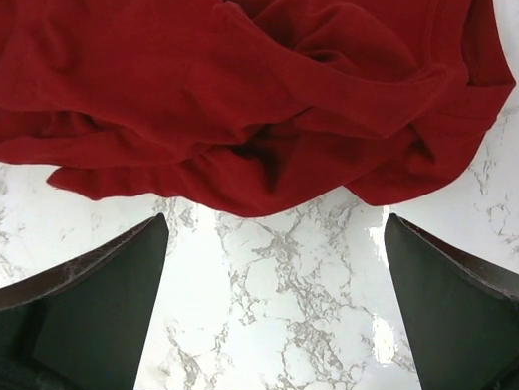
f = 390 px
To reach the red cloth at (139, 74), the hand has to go left.
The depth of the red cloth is 10 inches.
